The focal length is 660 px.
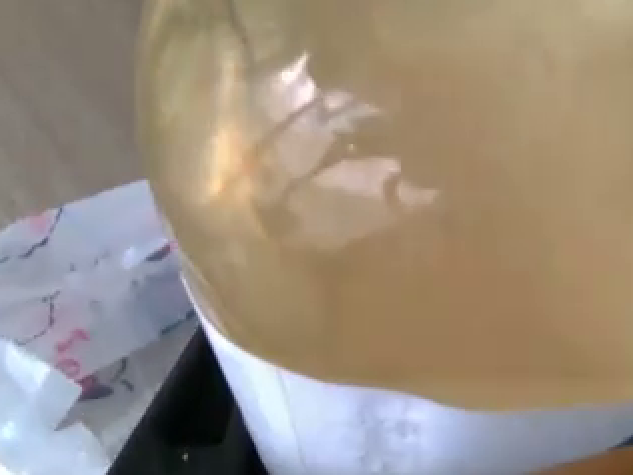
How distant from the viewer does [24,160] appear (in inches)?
16.93

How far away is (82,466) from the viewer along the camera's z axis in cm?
24.9

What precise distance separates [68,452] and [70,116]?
26.9 cm

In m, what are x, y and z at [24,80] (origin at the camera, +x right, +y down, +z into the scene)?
(-0.189, -0.102, 0.460)

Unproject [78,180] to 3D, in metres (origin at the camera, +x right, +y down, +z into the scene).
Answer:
(-0.146, -0.035, 0.431)

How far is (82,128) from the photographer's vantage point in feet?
1.481

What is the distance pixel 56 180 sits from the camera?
0.427 m

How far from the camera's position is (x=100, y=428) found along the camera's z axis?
257mm

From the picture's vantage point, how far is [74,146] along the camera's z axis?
1.454 feet

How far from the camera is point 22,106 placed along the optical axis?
450 mm

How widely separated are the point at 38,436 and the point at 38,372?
2.4 cm

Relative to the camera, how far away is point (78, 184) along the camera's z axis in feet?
1.411

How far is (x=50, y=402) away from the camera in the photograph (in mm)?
246

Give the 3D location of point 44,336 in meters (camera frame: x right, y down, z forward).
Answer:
(-0.105, 0.039, 0.269)
